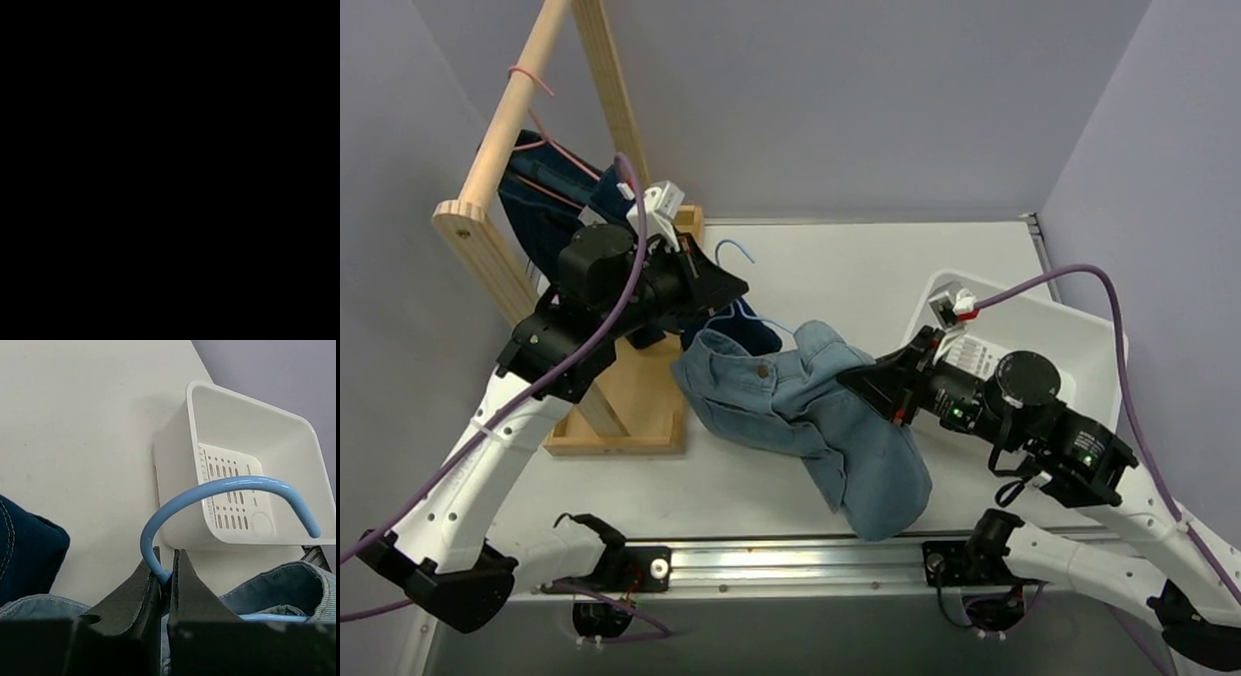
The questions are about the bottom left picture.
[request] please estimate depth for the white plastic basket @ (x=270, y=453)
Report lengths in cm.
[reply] Approximately 77.7 cm.
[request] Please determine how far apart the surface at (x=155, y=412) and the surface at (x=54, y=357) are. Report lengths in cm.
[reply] Roughly 21.7 cm in a straight line.
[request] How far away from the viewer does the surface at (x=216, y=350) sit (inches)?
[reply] Its depth is about 34.4 in.
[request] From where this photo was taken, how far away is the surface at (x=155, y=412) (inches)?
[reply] The depth is 27.7 in.
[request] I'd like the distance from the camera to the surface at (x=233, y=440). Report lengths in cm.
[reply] 73.1 cm.
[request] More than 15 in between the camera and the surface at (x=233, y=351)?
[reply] Yes
